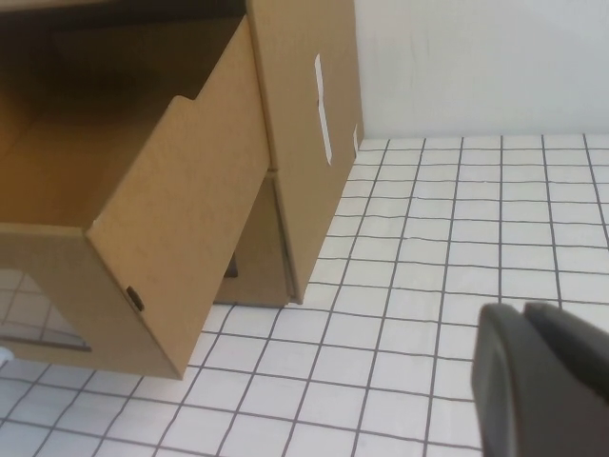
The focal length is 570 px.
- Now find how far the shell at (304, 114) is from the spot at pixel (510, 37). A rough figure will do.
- About 31 cm
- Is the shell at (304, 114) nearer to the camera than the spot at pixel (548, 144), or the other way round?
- The shell at (304, 114)
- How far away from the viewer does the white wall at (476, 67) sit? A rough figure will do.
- About 70 cm
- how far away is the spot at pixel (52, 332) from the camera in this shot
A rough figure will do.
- About 33 cm
